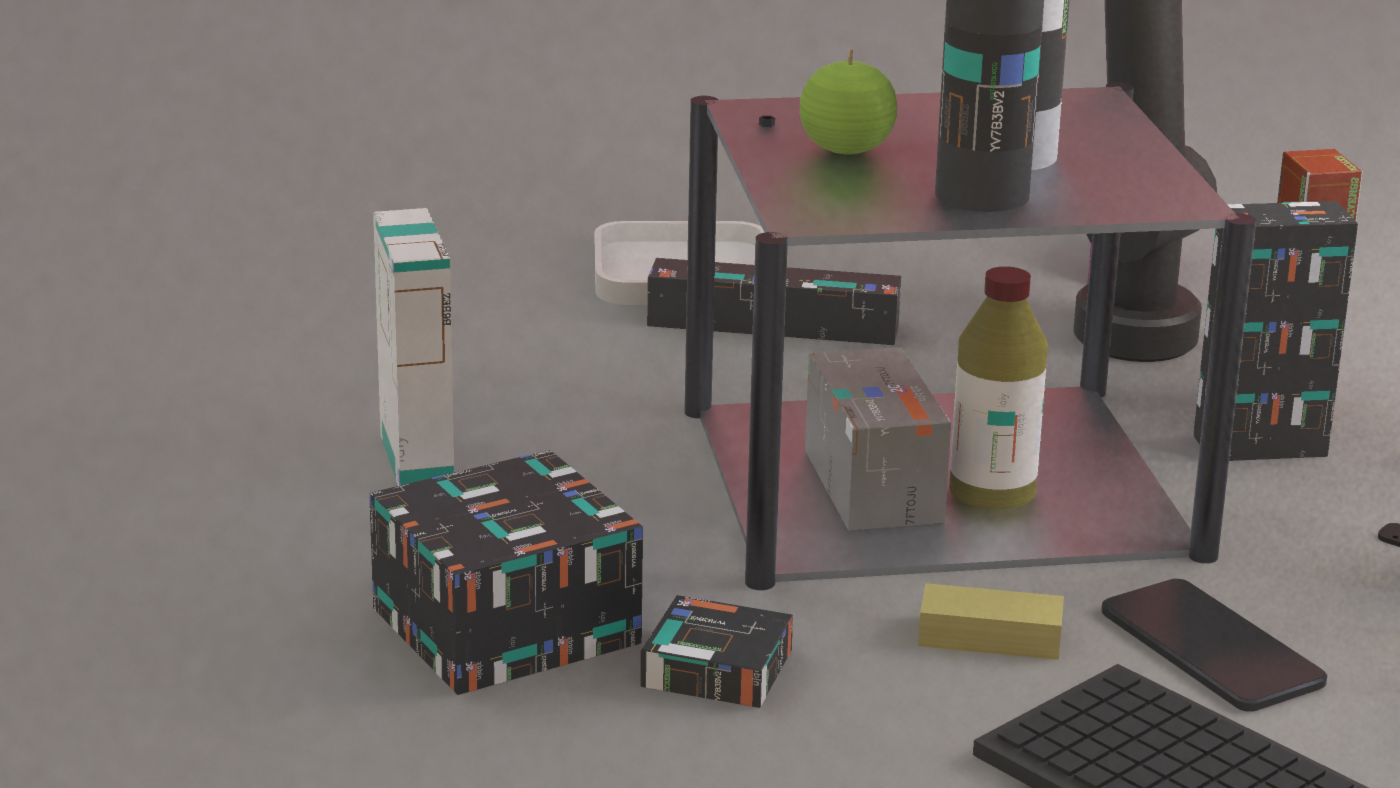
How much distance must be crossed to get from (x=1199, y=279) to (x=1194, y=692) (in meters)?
0.662

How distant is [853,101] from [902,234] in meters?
0.128

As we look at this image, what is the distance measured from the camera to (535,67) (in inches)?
107.07

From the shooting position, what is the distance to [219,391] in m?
2.025

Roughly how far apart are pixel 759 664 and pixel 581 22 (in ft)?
4.422

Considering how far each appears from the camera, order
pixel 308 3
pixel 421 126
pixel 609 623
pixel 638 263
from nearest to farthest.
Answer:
pixel 609 623 < pixel 638 263 < pixel 421 126 < pixel 308 3

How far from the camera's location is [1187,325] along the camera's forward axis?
2.102 m

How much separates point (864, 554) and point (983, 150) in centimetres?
28.2

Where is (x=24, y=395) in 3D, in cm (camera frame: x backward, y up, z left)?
(-201.2, -0.1, 49.4)

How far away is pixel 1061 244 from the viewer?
2.322 meters

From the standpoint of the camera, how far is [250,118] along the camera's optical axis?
2567 mm

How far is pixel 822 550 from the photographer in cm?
180.8

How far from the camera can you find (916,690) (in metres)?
1.661

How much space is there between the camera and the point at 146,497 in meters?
1.870

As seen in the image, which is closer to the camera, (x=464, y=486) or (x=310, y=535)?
(x=464, y=486)

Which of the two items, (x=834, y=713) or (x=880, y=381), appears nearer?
(x=834, y=713)

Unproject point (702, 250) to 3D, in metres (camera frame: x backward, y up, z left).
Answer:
(-1.944, 0.101, -0.002)
